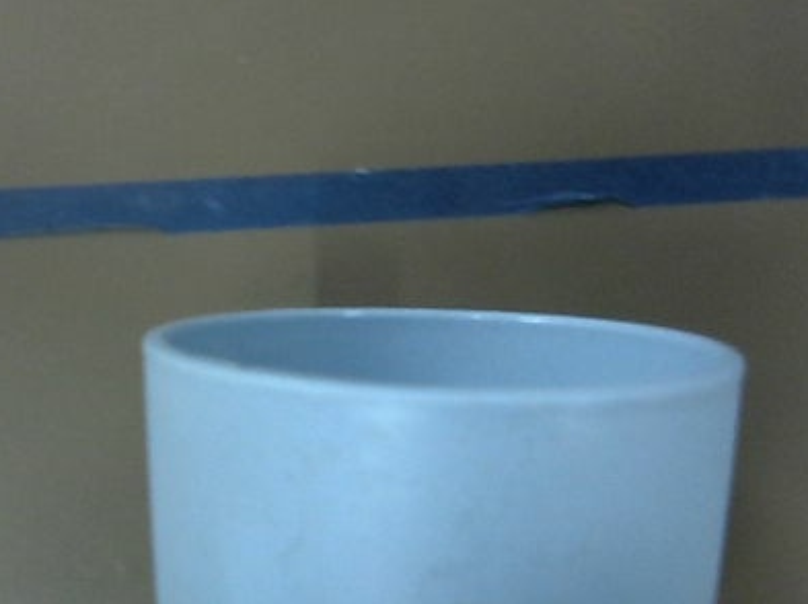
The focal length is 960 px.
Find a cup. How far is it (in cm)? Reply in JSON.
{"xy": [436, 522], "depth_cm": 12.0}
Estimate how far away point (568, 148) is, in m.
0.186
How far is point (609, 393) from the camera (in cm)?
12.2
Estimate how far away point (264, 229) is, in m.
0.181
